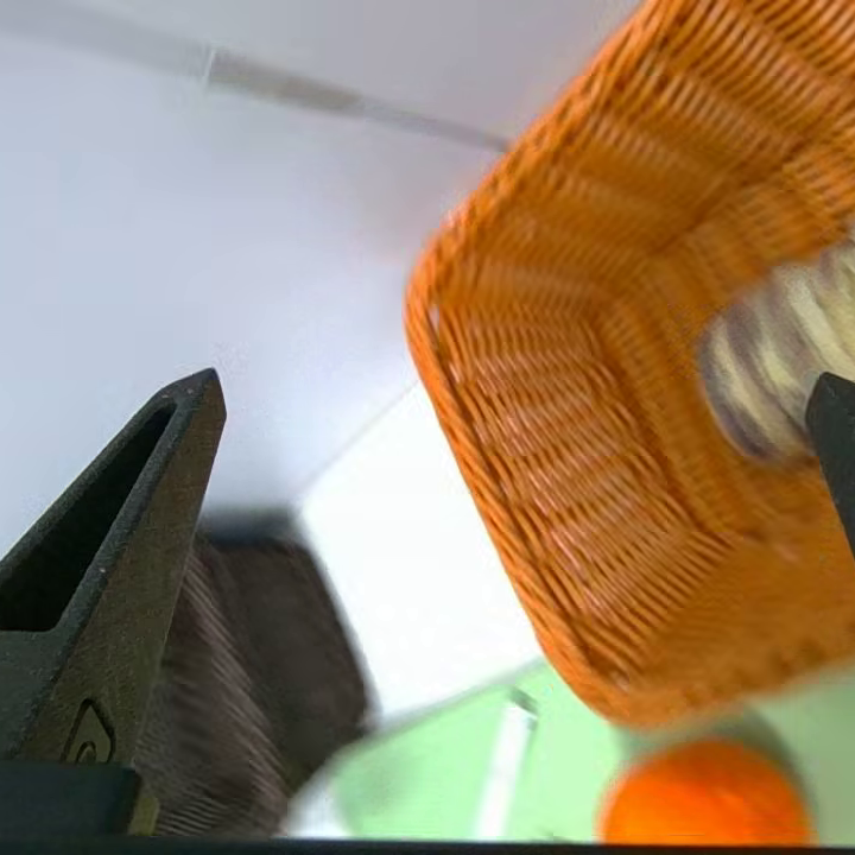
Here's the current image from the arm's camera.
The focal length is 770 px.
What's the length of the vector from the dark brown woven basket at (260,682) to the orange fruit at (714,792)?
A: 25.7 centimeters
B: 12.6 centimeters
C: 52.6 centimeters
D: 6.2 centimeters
A
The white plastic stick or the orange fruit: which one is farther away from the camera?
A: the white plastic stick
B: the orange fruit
A
